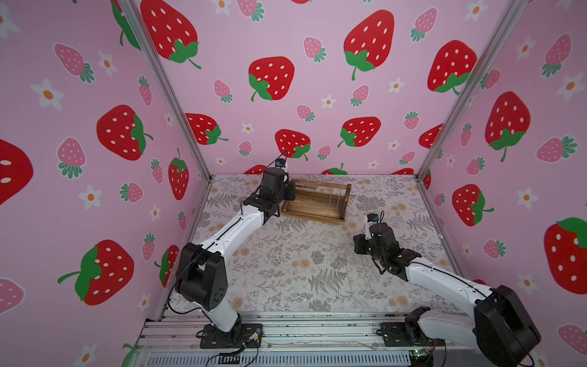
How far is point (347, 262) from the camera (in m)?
0.92
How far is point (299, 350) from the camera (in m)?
0.73
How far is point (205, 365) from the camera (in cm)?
69.1
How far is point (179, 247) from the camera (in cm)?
101.1
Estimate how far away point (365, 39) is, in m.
0.78
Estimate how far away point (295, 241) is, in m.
0.99
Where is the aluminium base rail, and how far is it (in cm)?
(291, 340), 75.3 cm
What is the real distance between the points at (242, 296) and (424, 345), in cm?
64.7
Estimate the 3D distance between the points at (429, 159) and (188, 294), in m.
1.21
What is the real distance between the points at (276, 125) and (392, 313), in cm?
91.3
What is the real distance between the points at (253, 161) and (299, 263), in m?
0.60
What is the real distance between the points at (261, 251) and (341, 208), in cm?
42.0
